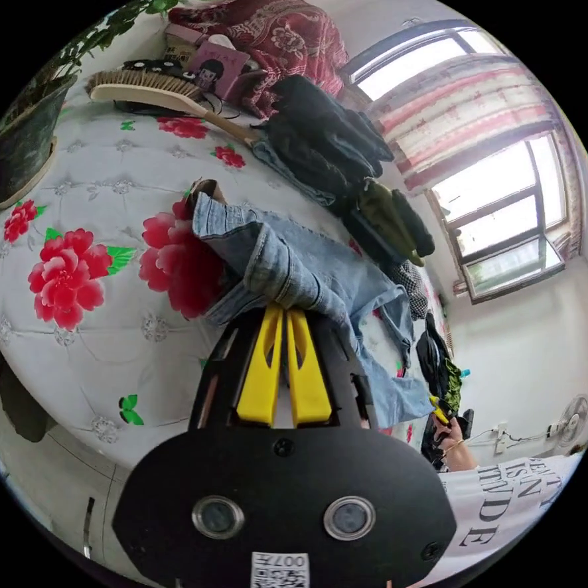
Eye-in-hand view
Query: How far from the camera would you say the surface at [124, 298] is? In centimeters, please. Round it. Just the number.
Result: 19
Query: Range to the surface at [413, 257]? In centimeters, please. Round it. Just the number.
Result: 66
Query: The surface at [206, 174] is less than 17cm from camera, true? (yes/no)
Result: no
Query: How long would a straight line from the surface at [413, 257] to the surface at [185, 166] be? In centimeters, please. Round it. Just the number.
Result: 80
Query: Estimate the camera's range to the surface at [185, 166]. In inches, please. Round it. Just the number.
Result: 12
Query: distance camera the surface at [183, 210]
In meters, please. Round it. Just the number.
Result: 0.29
